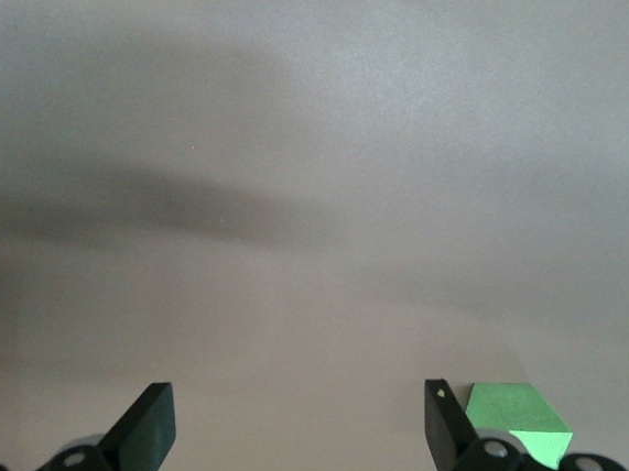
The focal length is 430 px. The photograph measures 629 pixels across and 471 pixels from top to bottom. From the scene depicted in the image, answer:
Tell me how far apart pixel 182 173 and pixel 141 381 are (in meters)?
0.178

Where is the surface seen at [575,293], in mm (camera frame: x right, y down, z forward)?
(229, 51, 364)

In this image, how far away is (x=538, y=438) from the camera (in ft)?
1.125

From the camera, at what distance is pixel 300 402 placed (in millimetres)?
376

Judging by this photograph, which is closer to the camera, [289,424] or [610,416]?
[289,424]

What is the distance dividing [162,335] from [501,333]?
287mm

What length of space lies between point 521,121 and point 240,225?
218 mm

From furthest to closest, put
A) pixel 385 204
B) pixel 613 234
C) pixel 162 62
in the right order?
1. pixel 613 234
2. pixel 385 204
3. pixel 162 62

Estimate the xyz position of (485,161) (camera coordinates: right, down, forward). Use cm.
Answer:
(12.7, -5.5, 31.2)

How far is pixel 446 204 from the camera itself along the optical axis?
0.322m

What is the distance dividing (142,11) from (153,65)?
3.1 centimetres

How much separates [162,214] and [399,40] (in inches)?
7.89

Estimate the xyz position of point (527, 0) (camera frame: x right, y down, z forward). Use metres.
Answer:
(0.141, -0.156, 0.274)

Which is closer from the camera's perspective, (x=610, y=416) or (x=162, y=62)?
(x=162, y=62)

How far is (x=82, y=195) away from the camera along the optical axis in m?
0.294

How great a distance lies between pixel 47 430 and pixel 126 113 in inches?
10.77

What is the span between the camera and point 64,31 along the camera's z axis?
0.258m

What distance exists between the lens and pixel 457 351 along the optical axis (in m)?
0.374

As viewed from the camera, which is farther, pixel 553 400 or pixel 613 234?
pixel 553 400

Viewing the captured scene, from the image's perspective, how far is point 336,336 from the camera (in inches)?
13.98

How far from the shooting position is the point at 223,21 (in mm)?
263

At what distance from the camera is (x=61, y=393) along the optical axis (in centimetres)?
34.8

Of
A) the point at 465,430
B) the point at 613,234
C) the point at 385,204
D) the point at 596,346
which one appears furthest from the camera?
the point at 596,346
